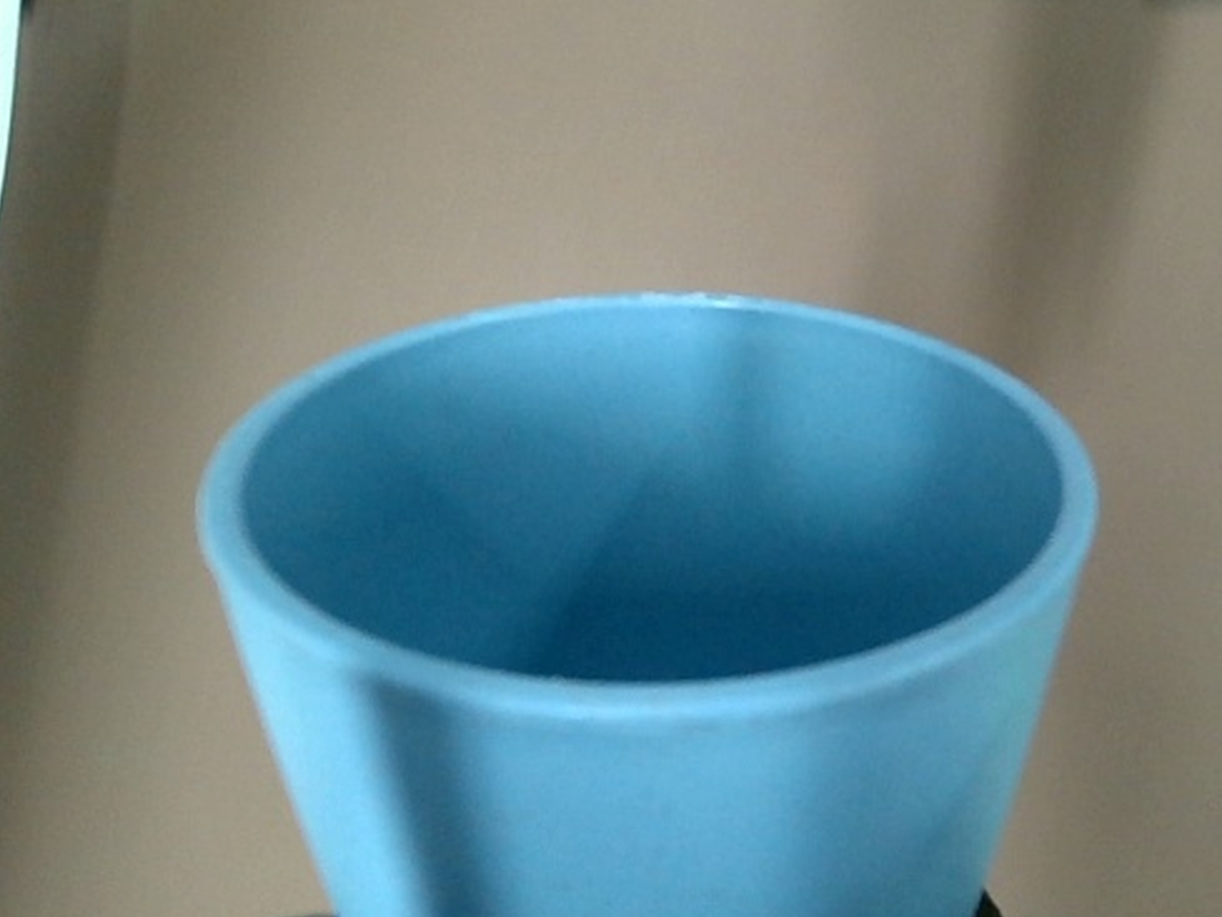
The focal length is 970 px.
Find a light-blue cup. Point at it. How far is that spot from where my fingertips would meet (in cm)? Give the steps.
Where the fingertips would meet: pixel (688, 846), depth ≈ 16.4 cm
Light-blue cup: pixel (649, 607), depth ≈ 15.1 cm
Forward = object depth - fingertip depth = 15.1 - 16.4 = -1.3 cm
Right of the fingertips ≈ -0.5 cm
Down from the fingertips ≈ -4.2 cm
Total distance = √(forward² + right² + down²) = √((-1.3)² + (-0.5)² + (-4.2)²) = 4.4 cm
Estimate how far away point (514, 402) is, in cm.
13.2
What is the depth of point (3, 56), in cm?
43.9
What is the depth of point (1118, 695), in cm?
47.5
